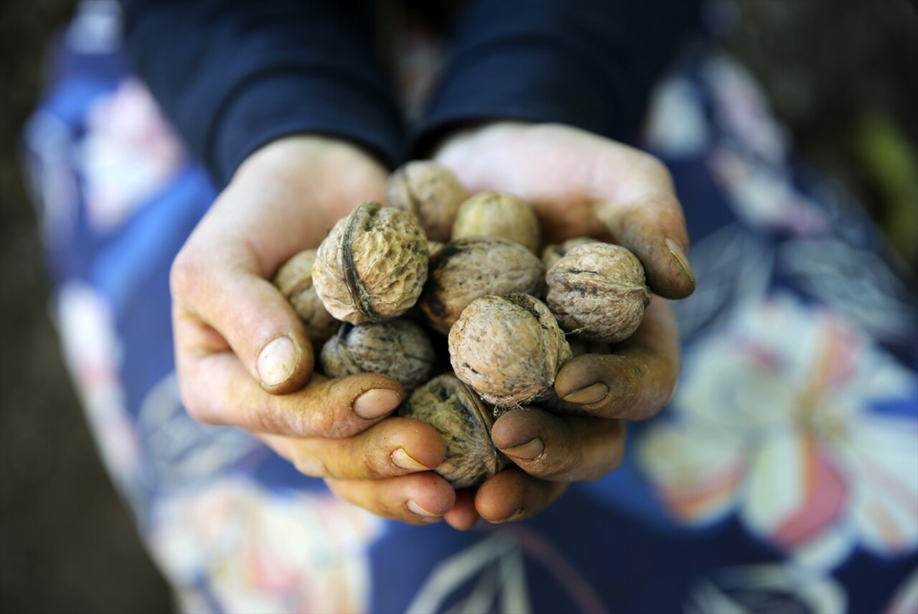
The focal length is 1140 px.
Estimate the camera's range to the cracked walnut shell seen at column 371, row 265. Reply in plain English. Answer: The estimated depth of the cracked walnut shell seen at column 371, row 265 from the camera is 34.4 cm.
How far is pixel column 717, row 482 from me, looking through this camera? Reply in plain English. Answer: The distance from the camera to pixel column 717, row 482 is 41.6 cm.
Ranking pixel column 315, row 47 and pixel column 431, row 386 by distance from the camera, which comes out farther? Reply in plain English. Answer: Of pixel column 315, row 47 and pixel column 431, row 386, the one sitting further away is pixel column 315, row 47.
Report the depth value at pixel column 195, row 472. Reply in plain English. Answer: From the viewpoint of this photo, pixel column 195, row 472 is 43.8 cm away.
How far is pixel column 195, row 472 from the cracked walnut shell seen at column 371, row 265? Reply in plain English. Answer: A straight line from pixel column 195, row 472 to the cracked walnut shell seen at column 371, row 265 would be 14.2 cm long.
Could you work out the distance between pixel column 431, row 386 and pixel column 315, row 47? Reply in plain English. Answer: Pixel column 431, row 386 and pixel column 315, row 47 are 19.1 cm apart.
